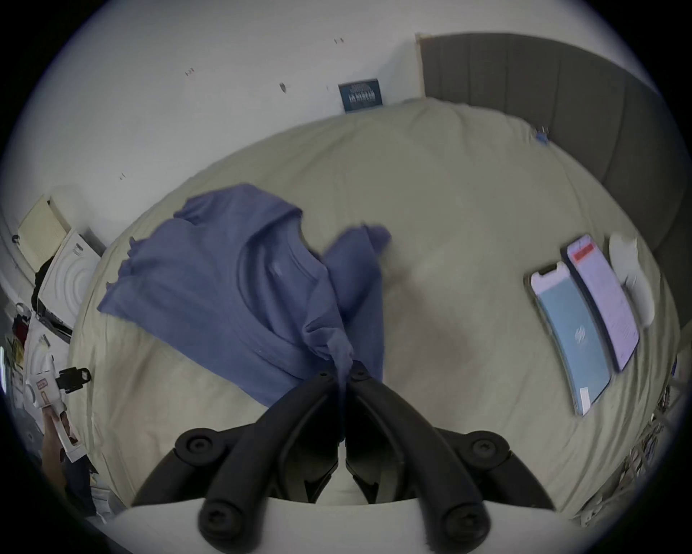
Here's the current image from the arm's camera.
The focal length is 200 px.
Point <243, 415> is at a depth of 13 centimetres.
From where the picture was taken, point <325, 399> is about 7 centimetres away.
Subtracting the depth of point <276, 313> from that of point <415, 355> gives -4 centimetres.
